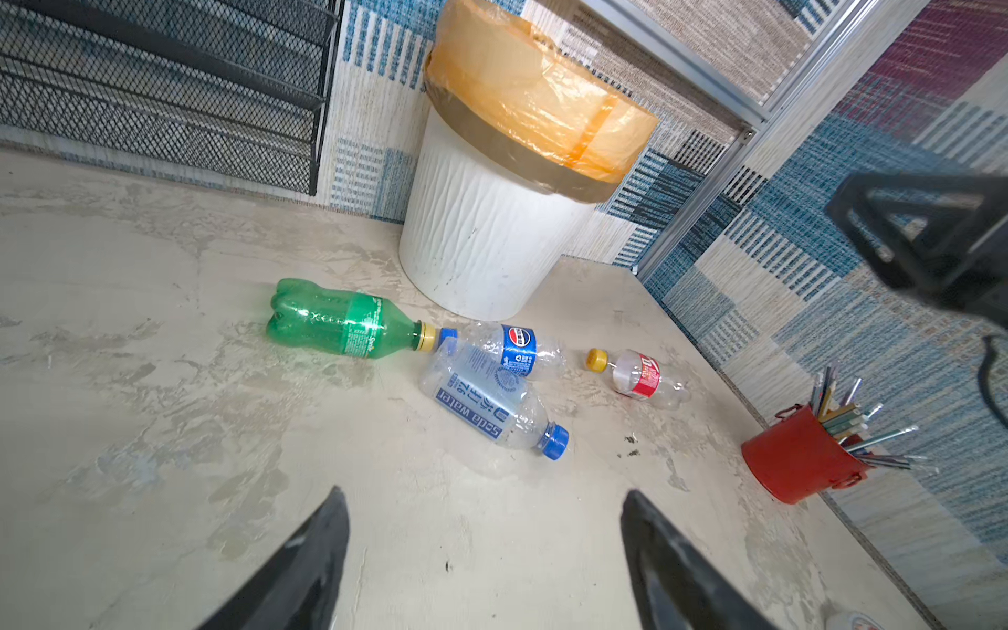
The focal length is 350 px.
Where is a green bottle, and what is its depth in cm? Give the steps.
Location: (339, 321)
Endpoints: (272, 308), (440, 338)
Apparent size = √((440 − 272)² + (338 − 308)²) = 171 px
True size ≈ 16.1 cm
Distance = focal length × true size ÷ apparent size = 350 × 16.1 ÷ 171 = 33.0 cm
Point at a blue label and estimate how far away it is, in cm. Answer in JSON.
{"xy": [513, 349], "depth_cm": 41.1}
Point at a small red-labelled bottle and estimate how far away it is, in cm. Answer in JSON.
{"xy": [638, 376], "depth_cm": 49.0}
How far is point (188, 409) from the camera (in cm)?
27.9
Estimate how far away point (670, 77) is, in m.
0.607
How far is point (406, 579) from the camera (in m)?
0.262
